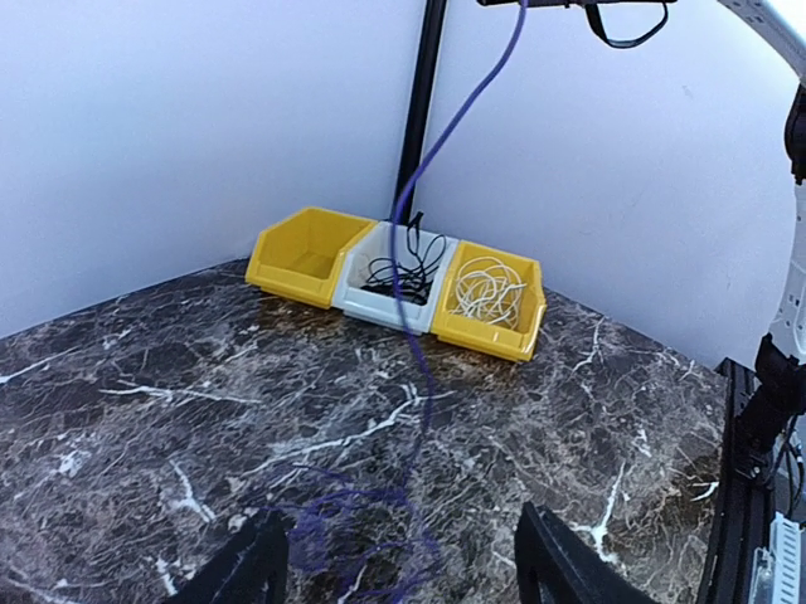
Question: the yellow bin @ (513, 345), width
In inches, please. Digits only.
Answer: 4.7

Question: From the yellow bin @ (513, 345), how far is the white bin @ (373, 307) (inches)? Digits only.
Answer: 6.6

